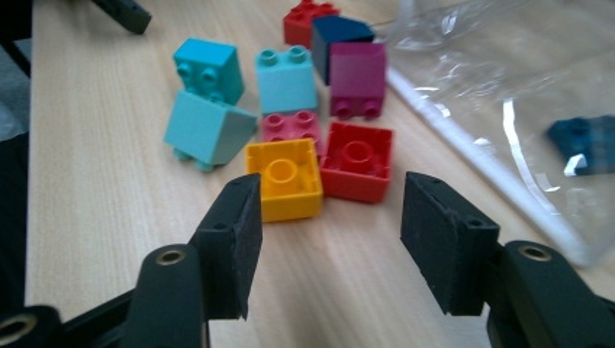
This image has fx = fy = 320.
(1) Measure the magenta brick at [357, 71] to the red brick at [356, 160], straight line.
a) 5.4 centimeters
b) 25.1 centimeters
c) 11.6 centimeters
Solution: a)
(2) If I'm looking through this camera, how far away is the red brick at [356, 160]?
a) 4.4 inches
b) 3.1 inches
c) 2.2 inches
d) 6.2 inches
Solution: d)
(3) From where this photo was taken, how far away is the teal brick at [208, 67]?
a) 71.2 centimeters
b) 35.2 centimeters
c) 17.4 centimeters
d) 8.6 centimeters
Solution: c)
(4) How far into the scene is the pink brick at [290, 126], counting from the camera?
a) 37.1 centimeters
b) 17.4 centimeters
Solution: b)
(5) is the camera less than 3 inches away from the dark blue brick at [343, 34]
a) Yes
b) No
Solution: b)
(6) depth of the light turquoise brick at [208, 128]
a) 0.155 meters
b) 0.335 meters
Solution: a)
